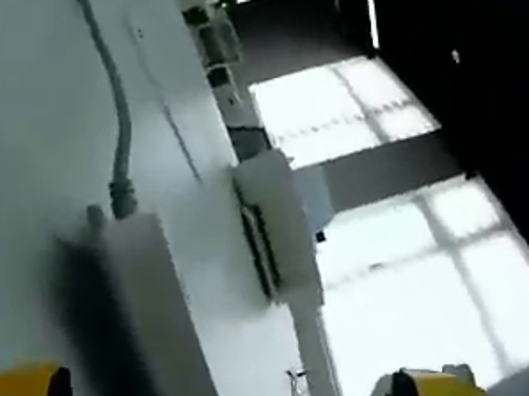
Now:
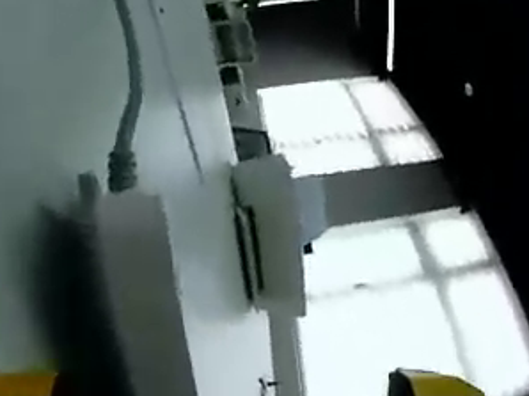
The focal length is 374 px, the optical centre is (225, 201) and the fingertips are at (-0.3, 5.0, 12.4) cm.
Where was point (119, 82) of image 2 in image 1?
[108, 112]
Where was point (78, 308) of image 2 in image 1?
[101, 322]
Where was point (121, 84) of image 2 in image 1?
[109, 114]
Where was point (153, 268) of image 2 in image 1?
[161, 283]
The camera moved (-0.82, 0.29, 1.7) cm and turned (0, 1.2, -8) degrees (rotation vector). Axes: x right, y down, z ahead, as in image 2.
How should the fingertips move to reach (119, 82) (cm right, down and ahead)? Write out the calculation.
Same point in image 1: (108, 112)
Lens distortion: too large to triangulate
Depth ≈ 22.5 cm
Right of the camera ≈ -6.8 cm
Down from the camera ≈ -7.6 cm
From the fingertips = (right, down, depth) - fingertips = (-6.8, -7.6, 22.5) - (-0.3, 5.0, 12.4) = (-6.5, -12.6, 10.1) cm
Between the fingers? no
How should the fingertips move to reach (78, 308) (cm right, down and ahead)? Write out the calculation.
Same point in image 1: (101, 322)
Lens distortion: too large to triangulate
Depth ≈ 14.0 cm
Right of the camera ≈ -6.0 cm
Down from the camera ≈ 4.4 cm
From the fingertips = (right, down, depth) - fingertips = (-6.0, 4.4, 14.0) - (-0.3, 5.0, 12.4) = (-5.7, -0.6, 1.6) cm
Between the fingers? no
